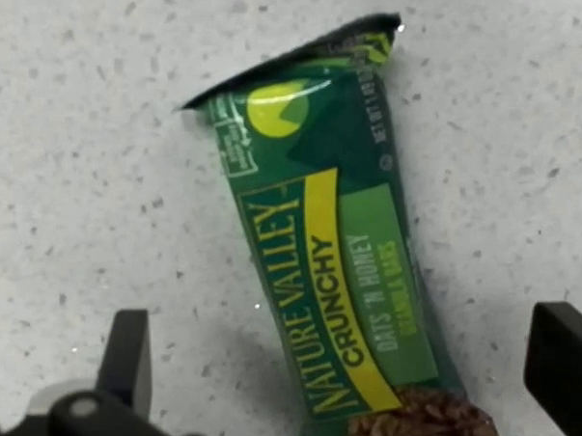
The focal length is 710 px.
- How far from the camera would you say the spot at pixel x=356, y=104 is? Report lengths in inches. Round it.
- 7 in
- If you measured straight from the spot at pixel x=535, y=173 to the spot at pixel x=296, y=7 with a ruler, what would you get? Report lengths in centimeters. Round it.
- 8 cm
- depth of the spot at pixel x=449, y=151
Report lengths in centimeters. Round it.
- 19 cm
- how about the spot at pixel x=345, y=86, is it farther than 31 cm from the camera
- No
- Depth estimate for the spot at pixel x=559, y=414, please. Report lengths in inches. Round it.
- 6 in
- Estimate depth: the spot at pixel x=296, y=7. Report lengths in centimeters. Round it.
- 19 cm
